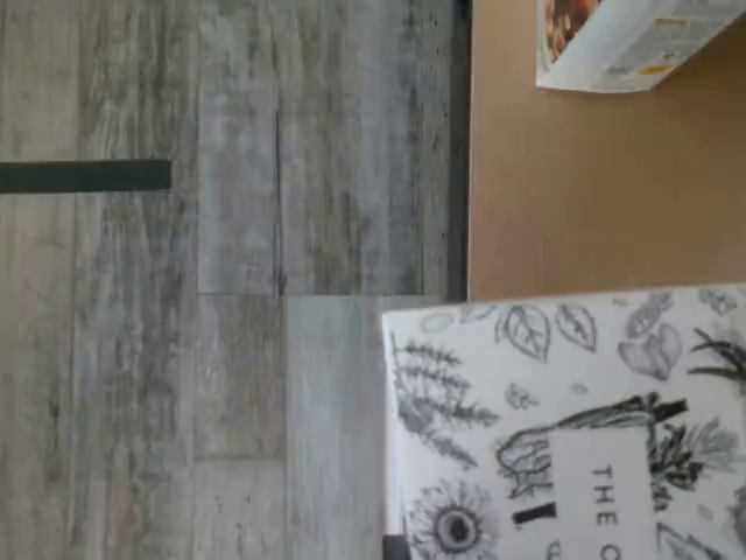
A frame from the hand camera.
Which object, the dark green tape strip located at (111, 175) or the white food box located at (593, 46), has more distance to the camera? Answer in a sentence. Between the dark green tape strip located at (111, 175) and the white food box located at (593, 46), the one lying at greater depth is the dark green tape strip.
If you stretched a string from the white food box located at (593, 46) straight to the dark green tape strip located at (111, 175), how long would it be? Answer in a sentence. The segment joining the white food box located at (593, 46) and the dark green tape strip located at (111, 175) has a length of 28.0cm.
